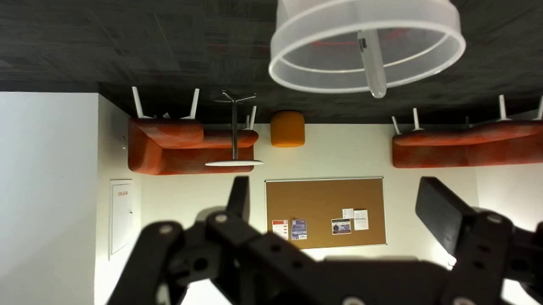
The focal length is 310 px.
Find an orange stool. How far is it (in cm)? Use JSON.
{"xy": [287, 125], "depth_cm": 421.4}
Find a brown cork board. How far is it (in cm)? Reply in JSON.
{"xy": [312, 200], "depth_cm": 455.7}
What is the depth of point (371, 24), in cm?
11.8
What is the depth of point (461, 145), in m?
4.74
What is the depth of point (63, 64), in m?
2.32
